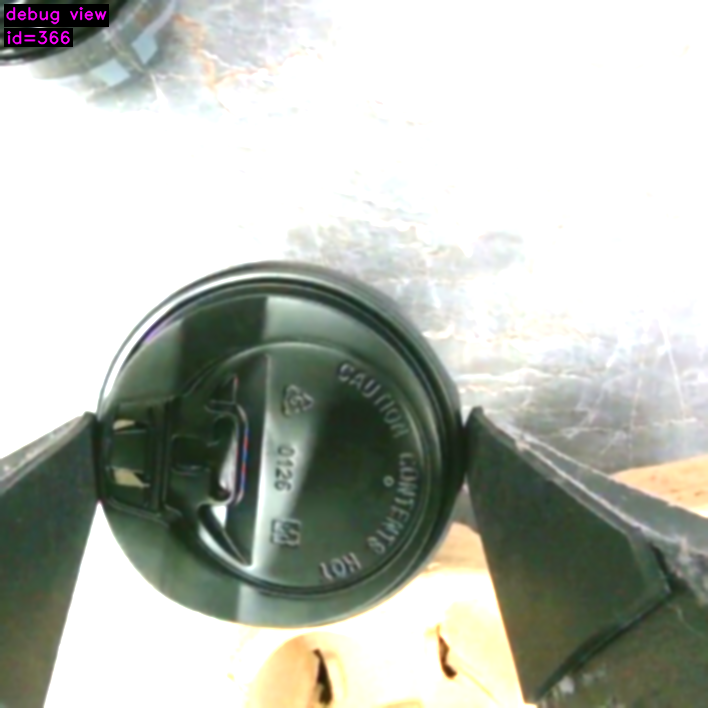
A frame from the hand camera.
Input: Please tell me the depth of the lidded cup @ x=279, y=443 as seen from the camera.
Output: 0.146 metres.
